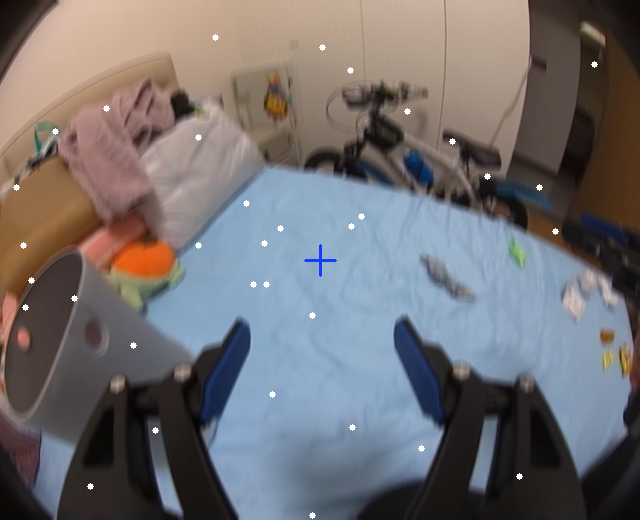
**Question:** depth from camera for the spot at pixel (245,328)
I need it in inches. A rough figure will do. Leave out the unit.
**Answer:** 4

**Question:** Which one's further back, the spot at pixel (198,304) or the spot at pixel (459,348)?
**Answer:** spot at pixel (198,304)

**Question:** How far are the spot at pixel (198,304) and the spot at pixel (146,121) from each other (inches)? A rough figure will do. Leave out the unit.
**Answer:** 18

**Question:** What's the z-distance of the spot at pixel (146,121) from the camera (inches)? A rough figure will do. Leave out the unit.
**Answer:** 16

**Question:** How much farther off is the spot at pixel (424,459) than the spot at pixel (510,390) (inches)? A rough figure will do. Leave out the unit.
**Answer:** 7

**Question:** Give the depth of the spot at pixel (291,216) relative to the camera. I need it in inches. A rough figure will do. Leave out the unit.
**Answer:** 25

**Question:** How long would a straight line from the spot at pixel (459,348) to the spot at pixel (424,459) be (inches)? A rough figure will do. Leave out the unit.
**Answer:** 8

